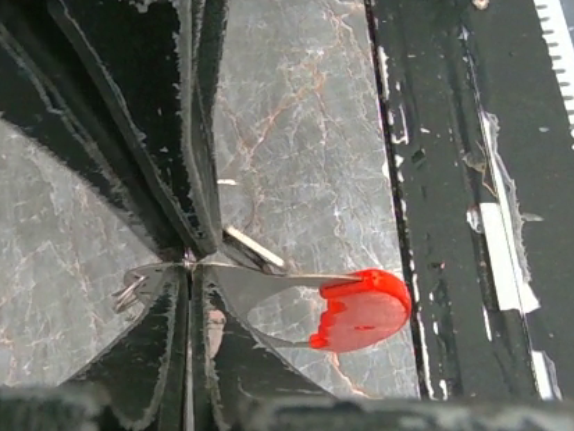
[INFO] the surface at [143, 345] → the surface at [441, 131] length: 36.9 cm
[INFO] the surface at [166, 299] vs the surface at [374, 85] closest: The surface at [166, 299]
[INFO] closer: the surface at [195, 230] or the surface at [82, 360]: The surface at [195, 230]
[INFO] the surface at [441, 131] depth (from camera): 43.1 cm
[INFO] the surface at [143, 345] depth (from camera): 9.4 cm
